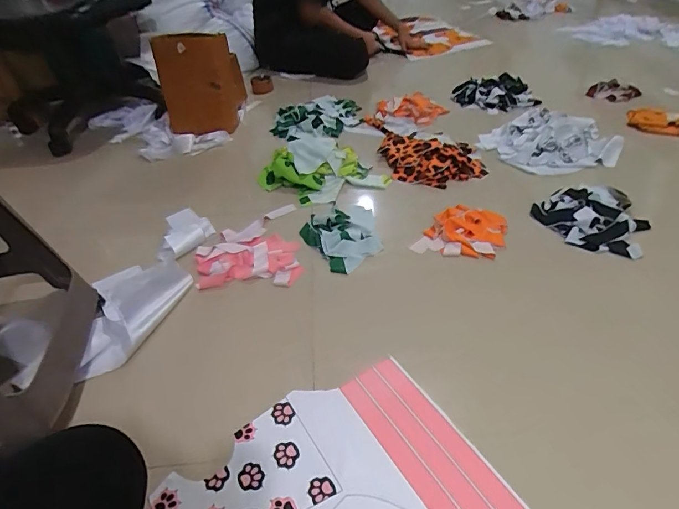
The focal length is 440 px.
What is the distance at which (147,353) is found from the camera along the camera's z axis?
74.7 cm

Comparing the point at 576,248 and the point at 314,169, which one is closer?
the point at 576,248

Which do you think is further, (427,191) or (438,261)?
(427,191)

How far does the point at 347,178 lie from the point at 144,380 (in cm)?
65.6

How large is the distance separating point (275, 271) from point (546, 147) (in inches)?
28.94

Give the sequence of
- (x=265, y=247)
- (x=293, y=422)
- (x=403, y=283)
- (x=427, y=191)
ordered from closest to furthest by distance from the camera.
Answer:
(x=293, y=422) → (x=403, y=283) → (x=265, y=247) → (x=427, y=191)

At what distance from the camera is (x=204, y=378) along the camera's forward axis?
713 mm

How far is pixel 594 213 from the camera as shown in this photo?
889 millimetres

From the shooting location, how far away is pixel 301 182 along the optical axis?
1.09 m

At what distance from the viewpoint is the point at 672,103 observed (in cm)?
163.7

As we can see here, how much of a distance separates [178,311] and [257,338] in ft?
0.55

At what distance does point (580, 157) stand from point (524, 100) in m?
0.38

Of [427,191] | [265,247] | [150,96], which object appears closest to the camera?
[265,247]

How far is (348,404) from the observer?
0.65 m

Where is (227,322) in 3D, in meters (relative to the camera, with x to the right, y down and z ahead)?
(-0.203, 0.123, 0.802)

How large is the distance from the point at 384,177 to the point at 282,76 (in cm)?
81.1

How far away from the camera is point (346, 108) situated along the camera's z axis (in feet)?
4.69

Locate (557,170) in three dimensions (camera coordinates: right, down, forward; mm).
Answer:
(536, -208, 1089)

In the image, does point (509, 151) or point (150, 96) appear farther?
point (150, 96)

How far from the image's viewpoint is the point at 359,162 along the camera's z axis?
1154mm

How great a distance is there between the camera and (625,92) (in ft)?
4.39

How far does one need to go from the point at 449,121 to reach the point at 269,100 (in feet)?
2.22

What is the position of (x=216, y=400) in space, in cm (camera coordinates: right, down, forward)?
(-19.1, 22.6, 68.5)
